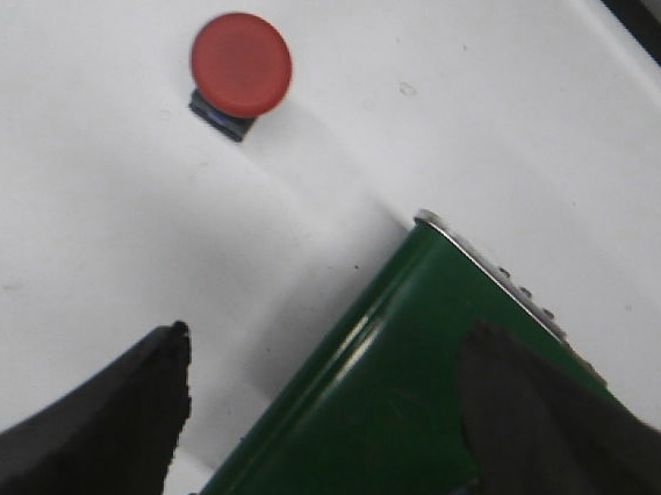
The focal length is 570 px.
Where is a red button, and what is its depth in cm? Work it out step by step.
Pixel: (241, 61)
Edges: (241, 13), (241, 116)
Apparent size = 116 − 13 = 103 px
True size ≈ 3.8 cm
Depth = focal length × true size / apparent size = 570 × 3.8 / 103 = 21.0 cm
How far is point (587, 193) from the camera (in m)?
0.331
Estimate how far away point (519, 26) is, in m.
0.319
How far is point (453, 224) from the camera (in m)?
0.316
